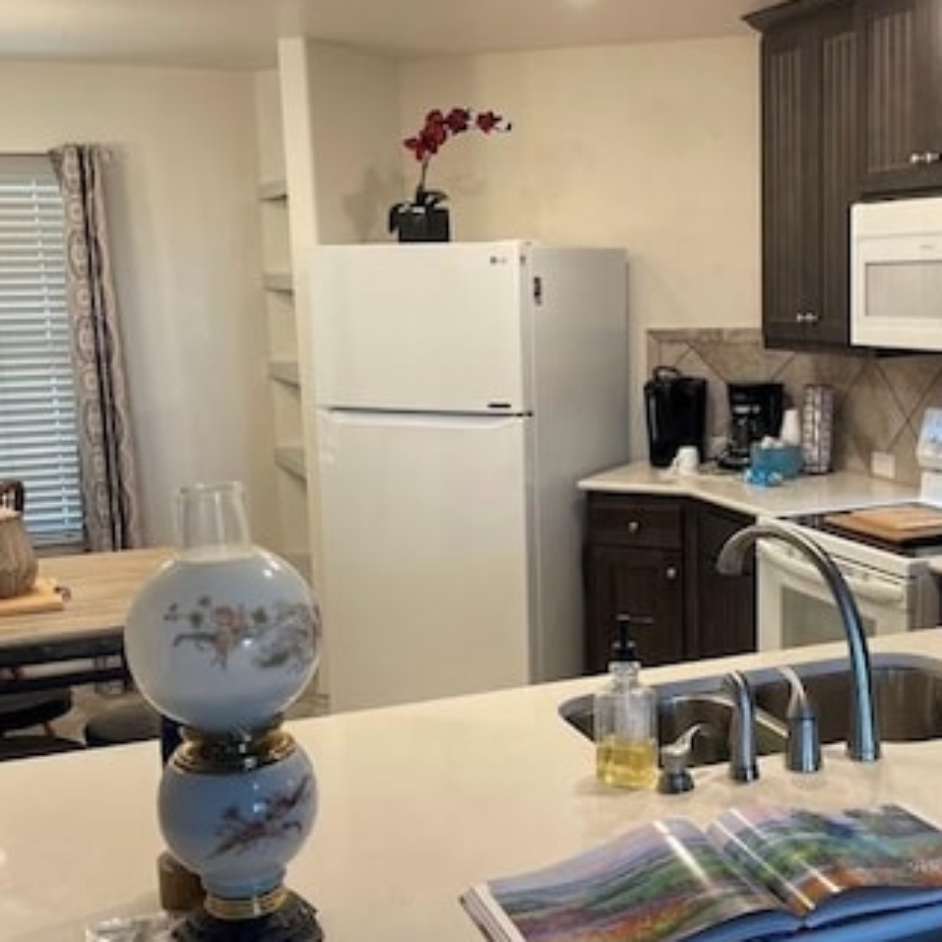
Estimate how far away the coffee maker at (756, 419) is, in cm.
448.0
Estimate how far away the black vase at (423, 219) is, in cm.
447.7
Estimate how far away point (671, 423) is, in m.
4.57
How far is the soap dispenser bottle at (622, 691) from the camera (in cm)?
177.1
